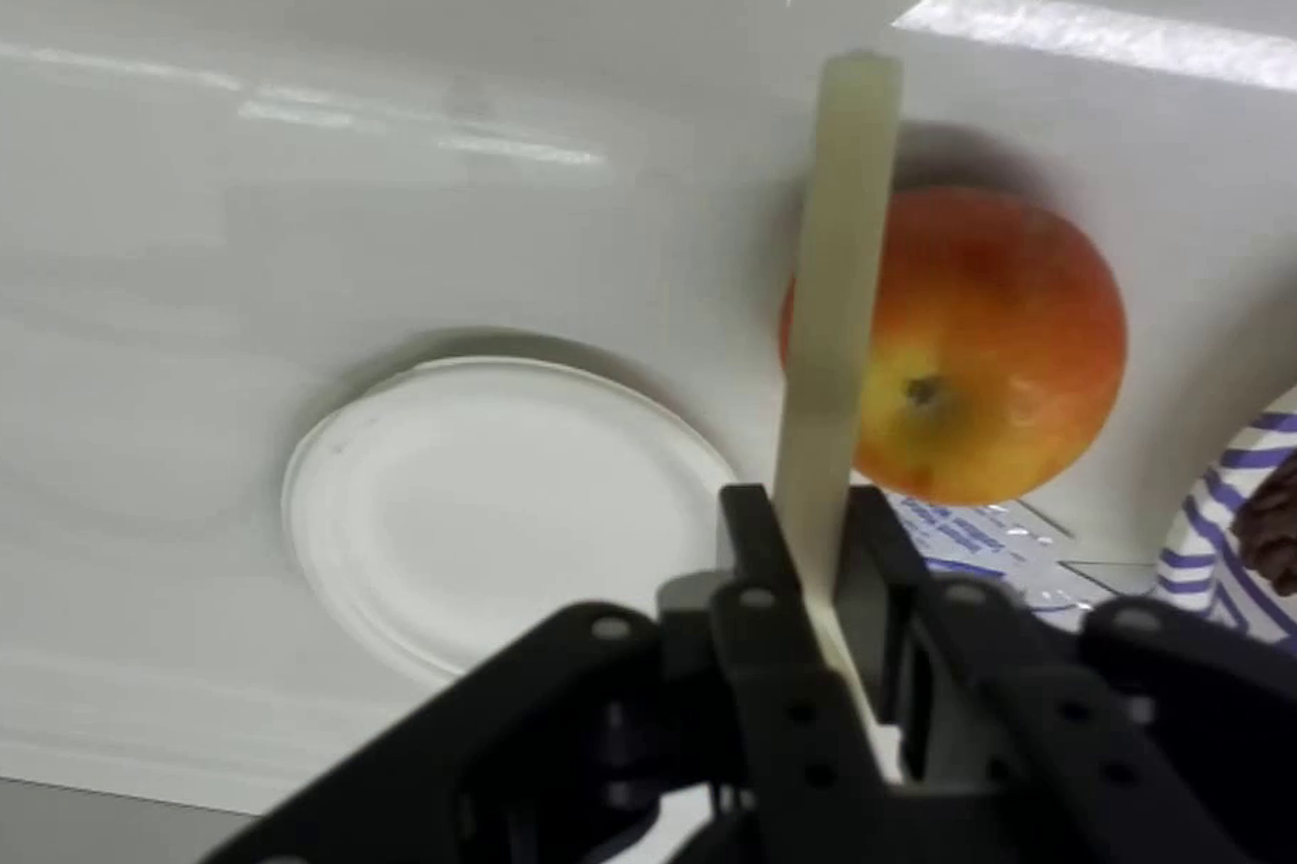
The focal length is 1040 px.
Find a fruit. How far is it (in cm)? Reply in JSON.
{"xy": [999, 328], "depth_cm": 21.3}
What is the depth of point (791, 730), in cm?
9.5
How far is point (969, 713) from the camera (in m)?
0.108
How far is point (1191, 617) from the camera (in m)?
0.121
